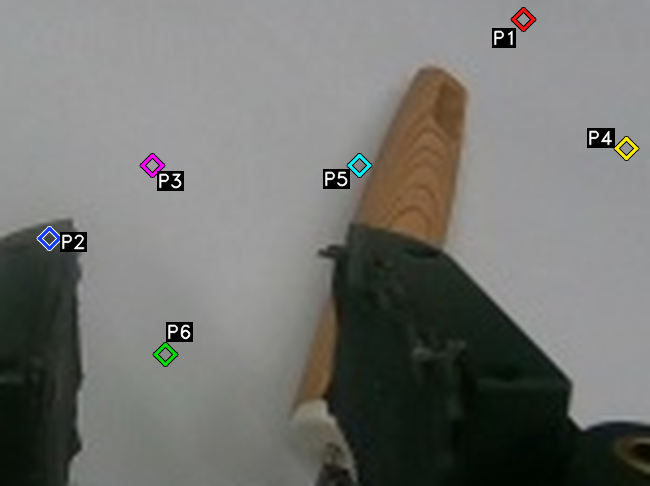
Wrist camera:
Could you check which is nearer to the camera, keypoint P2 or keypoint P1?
keypoint P2

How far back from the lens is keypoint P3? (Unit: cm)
23.2 cm

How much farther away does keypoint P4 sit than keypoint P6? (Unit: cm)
8.4 cm

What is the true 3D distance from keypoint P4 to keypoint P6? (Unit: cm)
15.3 cm

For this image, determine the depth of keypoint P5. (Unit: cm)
25.4 cm

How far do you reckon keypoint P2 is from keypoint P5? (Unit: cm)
16.0 cm

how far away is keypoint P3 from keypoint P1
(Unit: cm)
13.5 cm

